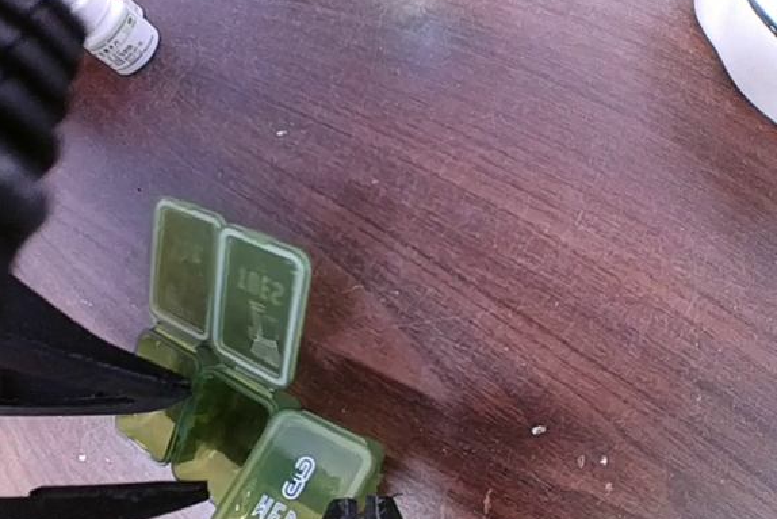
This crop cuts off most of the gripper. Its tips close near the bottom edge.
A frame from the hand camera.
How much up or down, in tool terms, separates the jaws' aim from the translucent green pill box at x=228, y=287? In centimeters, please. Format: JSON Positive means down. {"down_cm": -3.0}
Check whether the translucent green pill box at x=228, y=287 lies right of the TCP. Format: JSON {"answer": false}
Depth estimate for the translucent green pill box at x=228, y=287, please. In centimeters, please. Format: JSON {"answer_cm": 13.1}
